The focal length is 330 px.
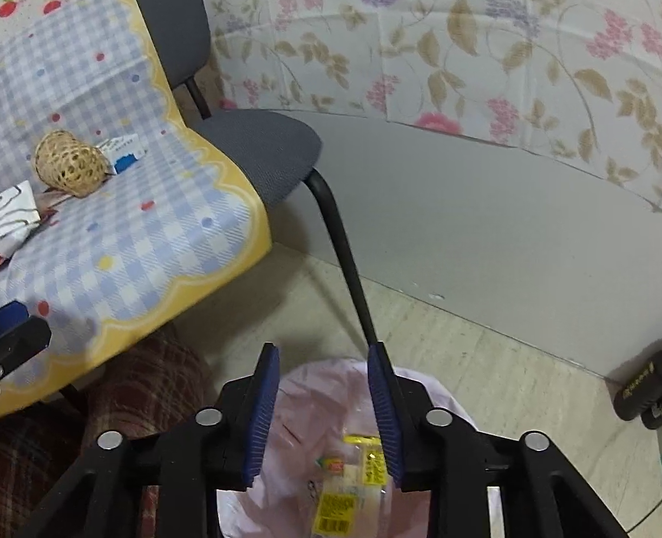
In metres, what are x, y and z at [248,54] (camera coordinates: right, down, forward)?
(-0.164, -0.434, 0.559)

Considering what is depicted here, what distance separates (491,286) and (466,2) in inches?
19.29

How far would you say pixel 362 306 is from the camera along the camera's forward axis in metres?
0.470

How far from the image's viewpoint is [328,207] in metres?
0.353

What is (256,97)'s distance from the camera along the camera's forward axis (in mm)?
633

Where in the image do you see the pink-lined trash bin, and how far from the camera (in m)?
(312, 416), 0.374 m

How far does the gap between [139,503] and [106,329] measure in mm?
243

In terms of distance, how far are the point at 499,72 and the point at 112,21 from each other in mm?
628

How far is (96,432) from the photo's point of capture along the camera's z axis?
245 mm

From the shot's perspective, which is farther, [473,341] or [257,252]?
[473,341]

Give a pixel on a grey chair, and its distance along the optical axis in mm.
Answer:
(259, 151), 326 mm

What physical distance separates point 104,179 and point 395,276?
2.019ft

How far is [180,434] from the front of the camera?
0.066 meters

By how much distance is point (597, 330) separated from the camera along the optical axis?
18.68 inches

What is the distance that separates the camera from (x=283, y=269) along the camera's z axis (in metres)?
0.886

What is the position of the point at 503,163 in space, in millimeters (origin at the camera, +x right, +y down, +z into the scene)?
(255, -155, 429)

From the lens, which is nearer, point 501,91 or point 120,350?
point 120,350

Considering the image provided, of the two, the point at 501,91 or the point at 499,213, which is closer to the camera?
the point at 501,91

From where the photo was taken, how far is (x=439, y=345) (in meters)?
0.667
